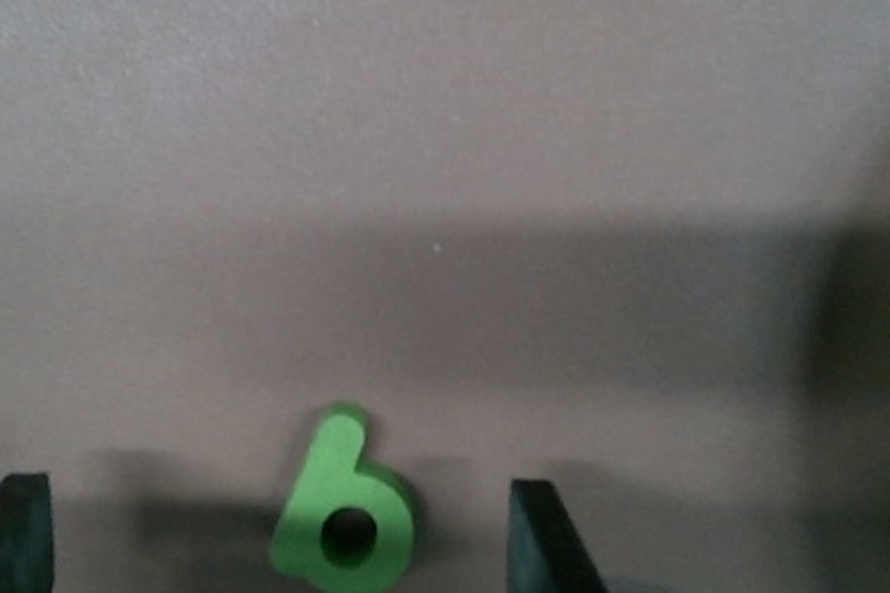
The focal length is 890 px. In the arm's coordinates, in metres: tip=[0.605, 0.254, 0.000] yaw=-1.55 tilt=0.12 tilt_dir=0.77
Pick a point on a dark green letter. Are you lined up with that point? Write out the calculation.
Dark green letter: pixel (348, 502)
Going straight down, the gripper lands at: (287, 509)
Offset right in the picture ≈ 0.012 m
Offset up in the picture ≈ 0.003 m
Picture right, in the arm's axes = (cos(yaw), sin(yaw)) = (cos(-1.55), sin(-1.55)) = (0.021, -1.000)
Picture up, in the arm's axes = (-sin(yaw), cos(yaw)) = (1.000, 0.021)
Move = offset right × picture right + offset up × picture up = 0.012 × (0.021, -1.000) + 0.003 × (1.000, 0.021) = (0.003, -0.012) m
Target = tip + move = (0.605, 0.254) + (0.003, -0.012) = (0.608, 0.242) m
Length of the move = √(0.003² + (-0.012)²) = 0.012 m
Lined up (within 0.02 m)? 0.012 < 0.02, so yes
